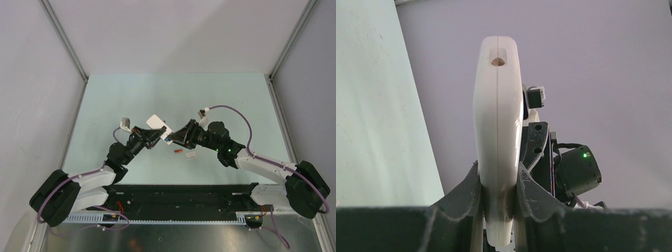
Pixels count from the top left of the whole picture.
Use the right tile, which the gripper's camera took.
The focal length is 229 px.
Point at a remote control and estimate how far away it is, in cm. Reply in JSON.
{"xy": [496, 124], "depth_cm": 8.0}
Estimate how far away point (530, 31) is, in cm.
79.0
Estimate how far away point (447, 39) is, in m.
0.791
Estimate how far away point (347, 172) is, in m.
0.327
